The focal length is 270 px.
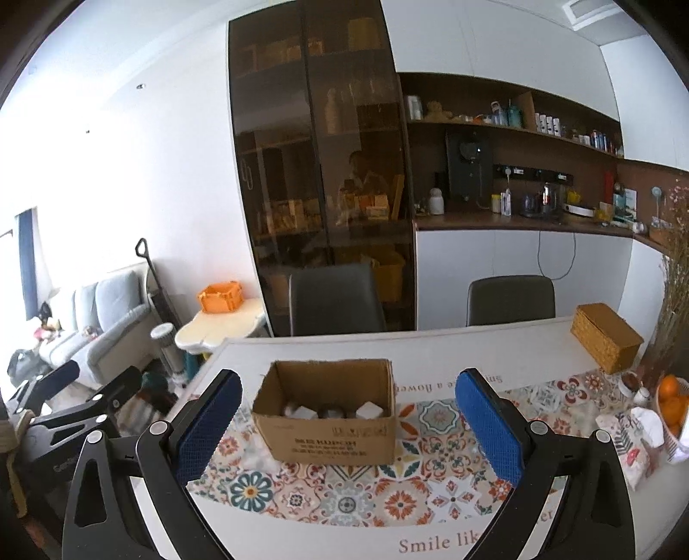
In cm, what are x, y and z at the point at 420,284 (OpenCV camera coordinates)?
(33.8, -5.9, 121.8)

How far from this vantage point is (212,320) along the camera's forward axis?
5.189 ft

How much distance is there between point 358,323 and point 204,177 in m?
1.464

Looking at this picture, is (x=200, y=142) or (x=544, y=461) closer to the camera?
(x=544, y=461)

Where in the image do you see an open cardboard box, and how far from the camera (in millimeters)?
(332, 440), 385 millimeters

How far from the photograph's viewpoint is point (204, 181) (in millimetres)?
1537

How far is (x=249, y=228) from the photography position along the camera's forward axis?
1.302 metres

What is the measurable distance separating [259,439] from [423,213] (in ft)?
4.044

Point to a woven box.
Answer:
[605,340]

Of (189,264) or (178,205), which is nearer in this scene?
(178,205)

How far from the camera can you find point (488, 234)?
1077 mm

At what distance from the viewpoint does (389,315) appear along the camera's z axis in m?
1.500

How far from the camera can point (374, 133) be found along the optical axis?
1.078 metres

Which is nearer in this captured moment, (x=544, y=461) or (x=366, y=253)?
(x=544, y=461)

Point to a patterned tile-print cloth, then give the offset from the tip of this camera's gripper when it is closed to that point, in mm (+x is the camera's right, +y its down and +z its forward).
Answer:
(345, 496), offset (-7, 311, 240)

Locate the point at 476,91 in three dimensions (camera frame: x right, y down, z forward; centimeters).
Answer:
(73.6, -117.8, 105.4)

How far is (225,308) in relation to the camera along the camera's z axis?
165.4 cm

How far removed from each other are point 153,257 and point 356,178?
5.977ft

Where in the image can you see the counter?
[327, 539]

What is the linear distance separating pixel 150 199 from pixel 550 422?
2.599 meters

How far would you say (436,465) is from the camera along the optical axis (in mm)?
402
